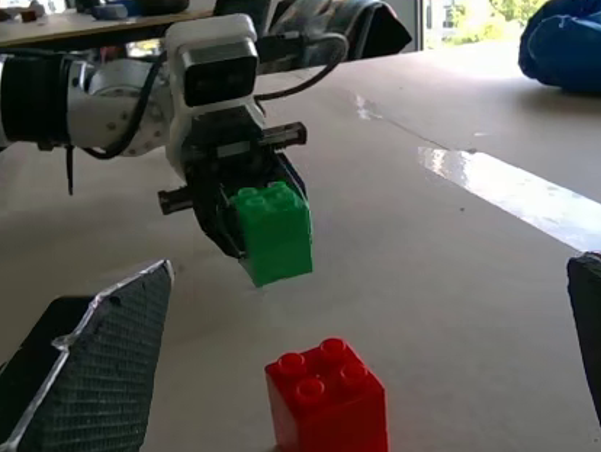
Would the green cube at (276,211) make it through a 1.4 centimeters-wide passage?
no

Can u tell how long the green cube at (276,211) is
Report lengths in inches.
1.8 inches

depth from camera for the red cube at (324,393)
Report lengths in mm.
180 millimeters

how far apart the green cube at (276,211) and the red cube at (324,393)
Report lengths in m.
0.111 meters

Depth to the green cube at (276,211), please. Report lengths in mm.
272 millimeters

